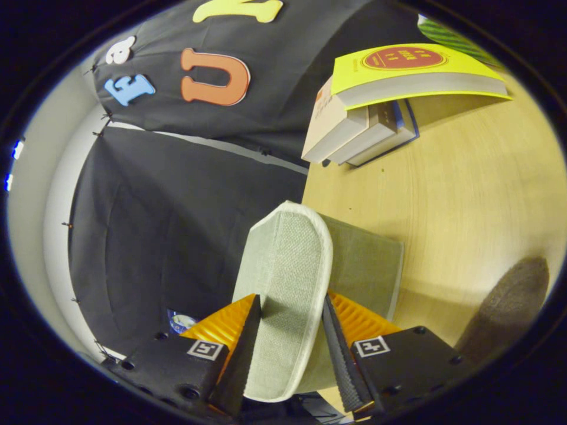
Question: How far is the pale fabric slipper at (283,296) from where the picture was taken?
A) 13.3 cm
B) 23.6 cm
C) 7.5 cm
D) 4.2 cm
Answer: A) 13.3 cm

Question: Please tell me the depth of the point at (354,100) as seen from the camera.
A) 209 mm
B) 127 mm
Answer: A) 209 mm

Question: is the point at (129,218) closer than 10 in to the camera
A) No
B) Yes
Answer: A) No

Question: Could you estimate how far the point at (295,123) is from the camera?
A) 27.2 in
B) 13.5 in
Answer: A) 27.2 in

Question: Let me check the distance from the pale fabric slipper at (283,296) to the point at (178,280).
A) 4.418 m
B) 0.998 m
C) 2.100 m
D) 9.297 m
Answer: B) 0.998 m

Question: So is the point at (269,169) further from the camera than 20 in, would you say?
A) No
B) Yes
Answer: B) Yes

